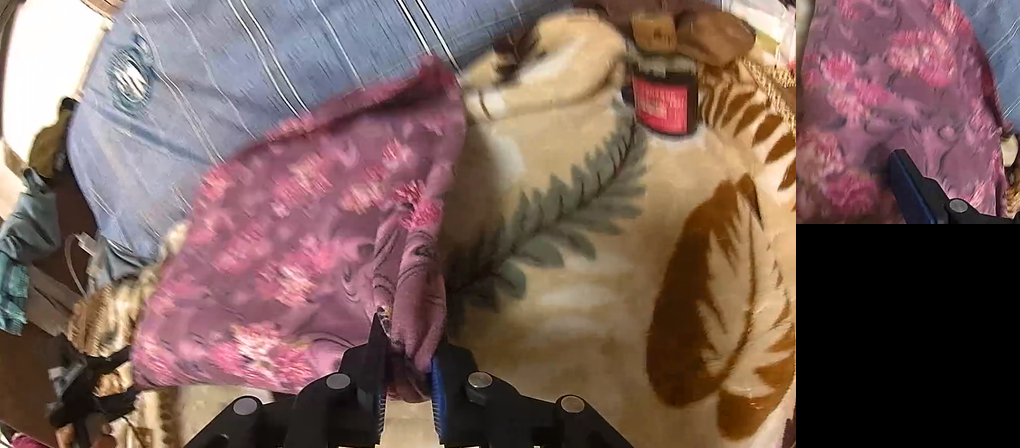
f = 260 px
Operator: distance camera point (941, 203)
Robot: 9.1 cm
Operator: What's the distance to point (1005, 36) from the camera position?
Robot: 39.7 cm
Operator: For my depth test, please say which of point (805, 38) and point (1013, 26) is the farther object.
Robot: point (1013, 26)
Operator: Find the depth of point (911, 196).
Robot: 10.0 cm
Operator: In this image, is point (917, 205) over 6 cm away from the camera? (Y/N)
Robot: Y
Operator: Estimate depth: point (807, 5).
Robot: 18.2 cm
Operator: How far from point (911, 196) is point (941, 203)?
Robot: 1.4 cm
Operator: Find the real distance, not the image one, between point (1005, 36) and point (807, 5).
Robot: 32.6 cm
